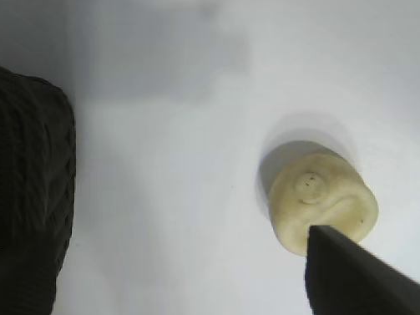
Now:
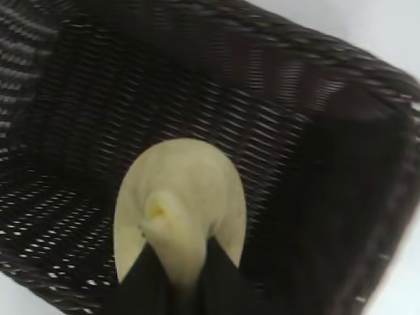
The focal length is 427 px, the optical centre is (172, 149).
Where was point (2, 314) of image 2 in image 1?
out of view
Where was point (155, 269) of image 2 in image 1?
on the gripper
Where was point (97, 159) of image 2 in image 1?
out of view
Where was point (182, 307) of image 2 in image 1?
on the gripper
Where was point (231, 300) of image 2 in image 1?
on the gripper
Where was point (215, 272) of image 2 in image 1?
on the gripper
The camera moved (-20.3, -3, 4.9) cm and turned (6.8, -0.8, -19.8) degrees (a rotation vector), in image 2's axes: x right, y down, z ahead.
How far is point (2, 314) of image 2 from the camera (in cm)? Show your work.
Match in image 1: out of view, so can't triangulate
Depth by eye ≈ 33.3 cm
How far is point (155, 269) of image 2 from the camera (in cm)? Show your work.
Match in image 1: it moves with the camera, so can't triangulate
Depth by eye ≈ 9.2 cm
